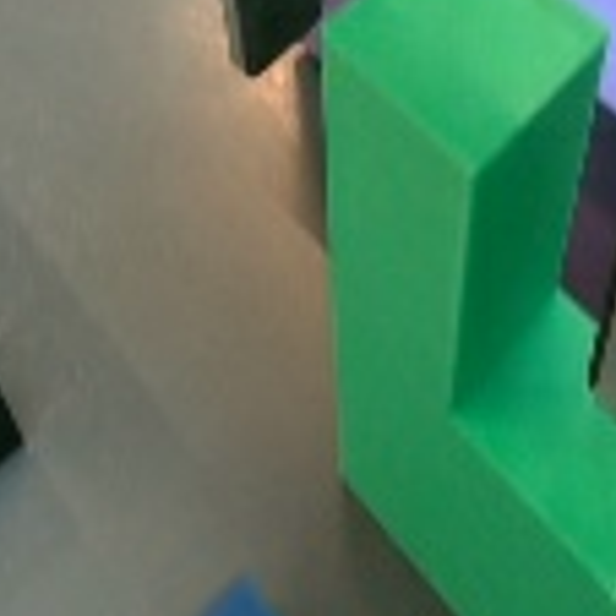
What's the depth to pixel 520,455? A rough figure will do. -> Roughly 141 mm
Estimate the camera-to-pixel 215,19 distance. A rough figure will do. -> Roughly 280 mm
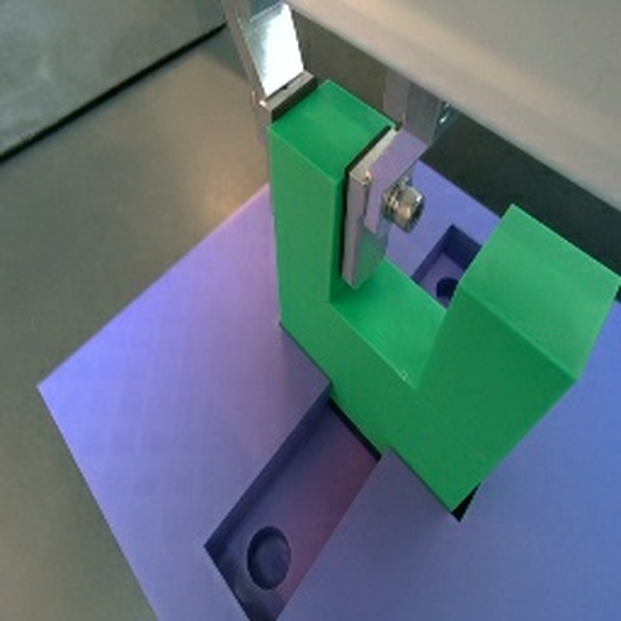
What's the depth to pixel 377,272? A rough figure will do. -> Roughly 160 mm
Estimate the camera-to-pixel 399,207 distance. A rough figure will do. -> Roughly 112 mm
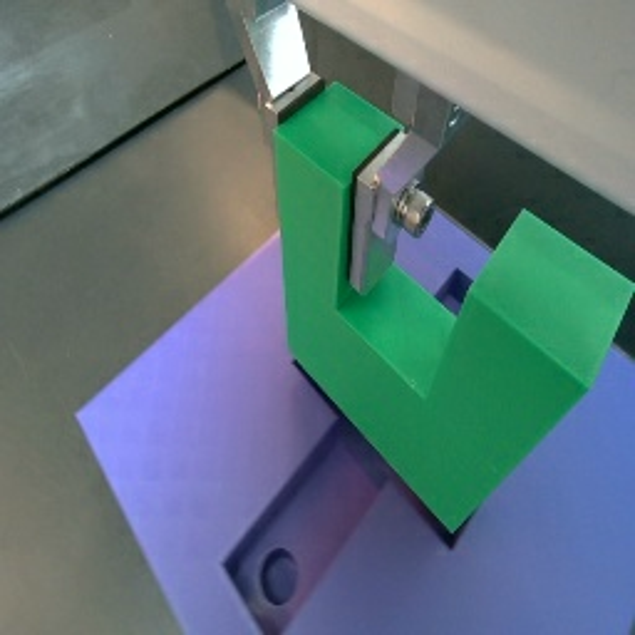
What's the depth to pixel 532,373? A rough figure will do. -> Roughly 95 mm
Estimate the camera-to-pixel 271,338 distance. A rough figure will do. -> Roughly 221 mm
